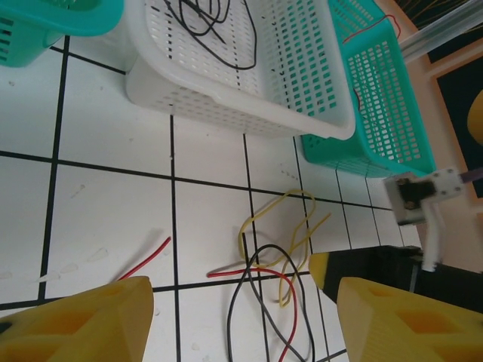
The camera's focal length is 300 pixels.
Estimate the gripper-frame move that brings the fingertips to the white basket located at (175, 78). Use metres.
left: 0.043, up: 0.047, forward: 0.129

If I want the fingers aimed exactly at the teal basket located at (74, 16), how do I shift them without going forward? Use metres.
left: 0.089, up: 0.081

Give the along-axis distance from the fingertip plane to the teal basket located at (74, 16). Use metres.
0.108

